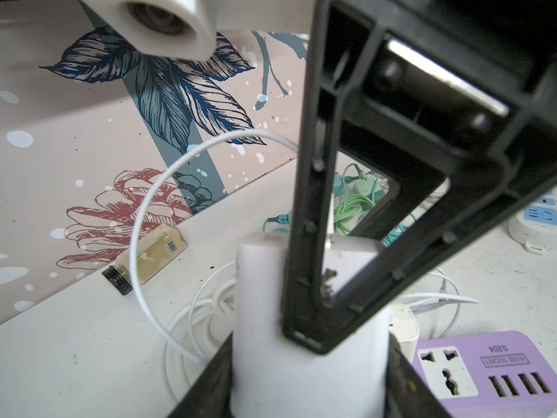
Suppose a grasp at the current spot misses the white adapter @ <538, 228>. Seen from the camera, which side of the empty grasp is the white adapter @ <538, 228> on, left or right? right
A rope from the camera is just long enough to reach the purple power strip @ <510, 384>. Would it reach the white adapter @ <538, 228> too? no
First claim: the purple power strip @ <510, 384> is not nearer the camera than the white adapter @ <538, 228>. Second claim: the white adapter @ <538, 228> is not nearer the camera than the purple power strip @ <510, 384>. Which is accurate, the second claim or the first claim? the second claim
